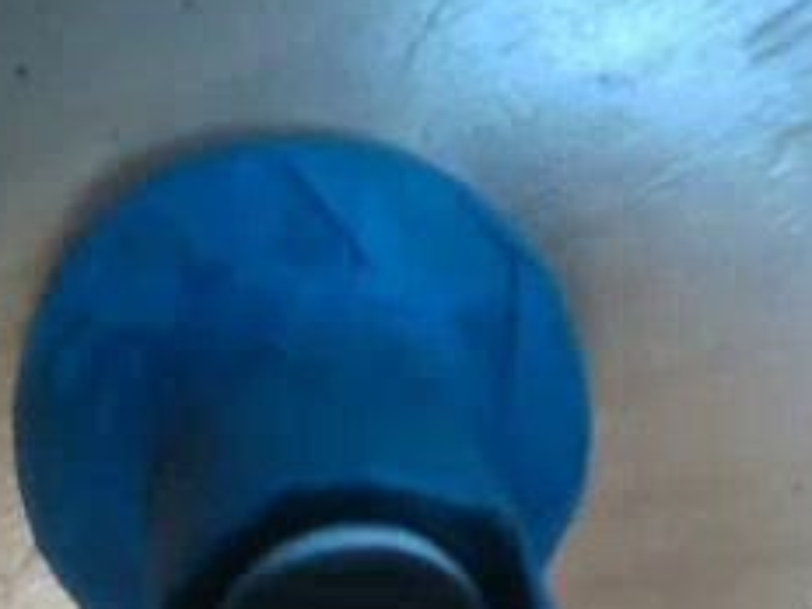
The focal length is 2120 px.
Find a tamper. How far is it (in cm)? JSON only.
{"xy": [292, 358], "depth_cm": 15.3}
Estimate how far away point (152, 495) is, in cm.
15.6
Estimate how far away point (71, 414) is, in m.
0.17
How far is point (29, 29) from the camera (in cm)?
18.4
